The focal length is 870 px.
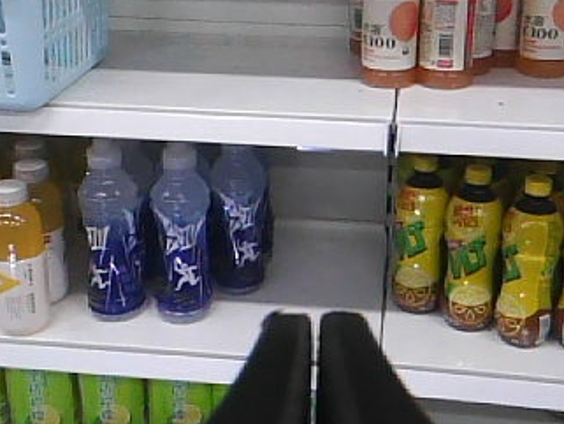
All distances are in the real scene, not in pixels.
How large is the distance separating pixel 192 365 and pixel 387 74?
1.357 ft

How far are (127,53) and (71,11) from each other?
17.2cm

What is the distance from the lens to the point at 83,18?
3.224 feet

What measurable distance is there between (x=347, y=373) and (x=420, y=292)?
0.879 meters

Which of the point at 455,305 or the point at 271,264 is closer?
the point at 455,305

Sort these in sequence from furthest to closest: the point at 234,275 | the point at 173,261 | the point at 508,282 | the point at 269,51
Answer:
the point at 234,275 → the point at 173,261 → the point at 269,51 → the point at 508,282

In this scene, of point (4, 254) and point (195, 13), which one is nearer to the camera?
point (4, 254)

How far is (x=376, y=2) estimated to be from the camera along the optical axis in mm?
846

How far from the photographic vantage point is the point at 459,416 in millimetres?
1154

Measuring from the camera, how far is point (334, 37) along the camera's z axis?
1.031 meters

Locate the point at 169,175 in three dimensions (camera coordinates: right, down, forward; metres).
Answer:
(-0.134, -0.044, 1.034)

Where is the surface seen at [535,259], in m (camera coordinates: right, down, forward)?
(0.262, 0.050, 0.900)

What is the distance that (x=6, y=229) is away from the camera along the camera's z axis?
1.014 m

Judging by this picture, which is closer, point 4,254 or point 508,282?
point 508,282

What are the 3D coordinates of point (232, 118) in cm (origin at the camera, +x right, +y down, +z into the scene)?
(-4.7, -8.8, 81.7)

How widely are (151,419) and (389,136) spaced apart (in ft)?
2.205

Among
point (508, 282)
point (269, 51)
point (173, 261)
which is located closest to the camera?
point (508, 282)

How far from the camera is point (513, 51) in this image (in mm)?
905

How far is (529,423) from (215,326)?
1.397ft

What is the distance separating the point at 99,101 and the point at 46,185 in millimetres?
184

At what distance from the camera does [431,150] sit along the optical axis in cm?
81.0

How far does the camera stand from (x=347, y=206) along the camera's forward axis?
116.7cm

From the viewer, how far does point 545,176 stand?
907mm
